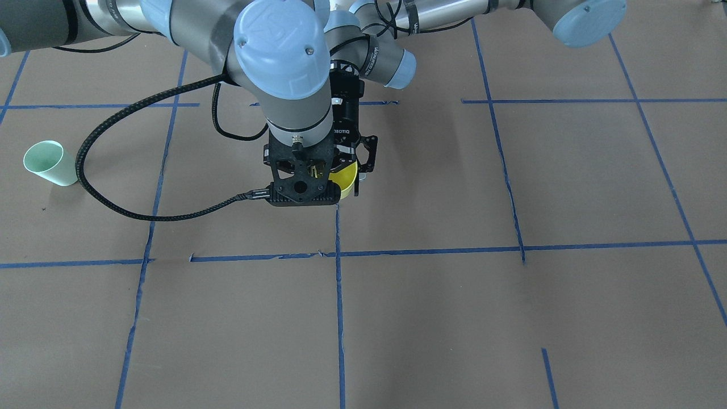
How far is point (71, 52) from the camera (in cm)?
102.2
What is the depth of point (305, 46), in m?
0.316
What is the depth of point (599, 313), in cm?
81.0
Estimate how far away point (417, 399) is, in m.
0.727
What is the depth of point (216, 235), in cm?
84.2
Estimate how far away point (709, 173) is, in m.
0.963
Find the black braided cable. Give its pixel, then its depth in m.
(256, 193), 0.446 m
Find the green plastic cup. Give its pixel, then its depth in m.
(52, 162), 0.822 m
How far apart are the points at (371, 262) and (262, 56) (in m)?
0.577
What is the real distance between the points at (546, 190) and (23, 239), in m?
1.146
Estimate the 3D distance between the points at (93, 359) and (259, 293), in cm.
31.7
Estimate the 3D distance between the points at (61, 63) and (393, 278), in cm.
100.9
